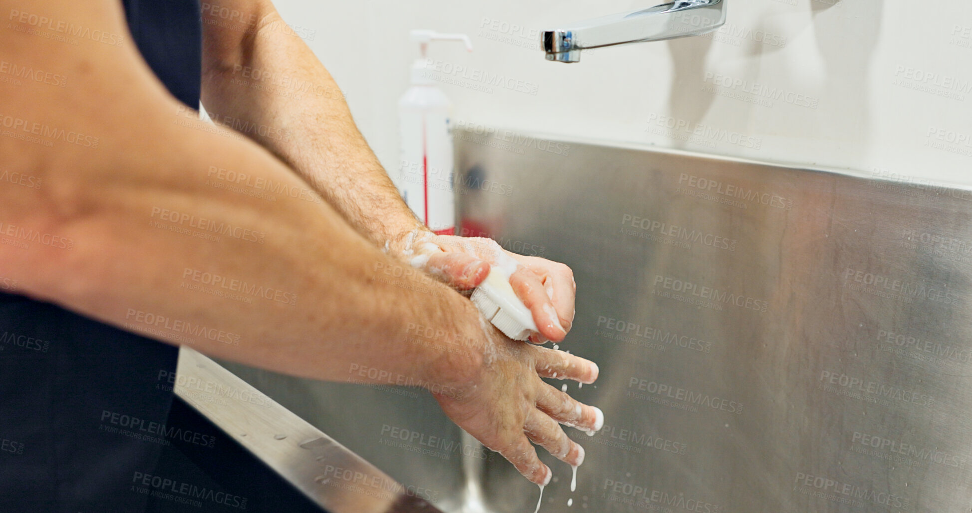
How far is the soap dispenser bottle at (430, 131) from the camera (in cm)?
85.9
